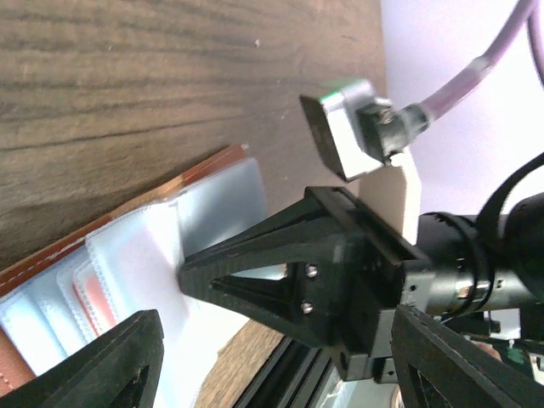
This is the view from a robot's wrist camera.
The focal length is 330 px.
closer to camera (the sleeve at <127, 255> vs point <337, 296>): The sleeve at <127, 255>
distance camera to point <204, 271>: 0.158 meters
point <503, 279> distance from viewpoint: 0.167 meters
